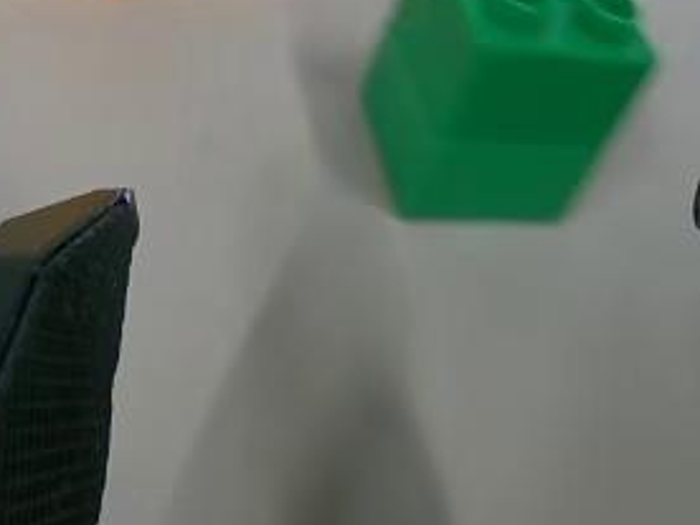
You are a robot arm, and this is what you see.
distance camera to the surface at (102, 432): 8.9 centimeters
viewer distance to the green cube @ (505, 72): 14.3 centimeters
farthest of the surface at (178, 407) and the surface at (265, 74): the surface at (265, 74)
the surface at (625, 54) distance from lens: 14.6 centimeters
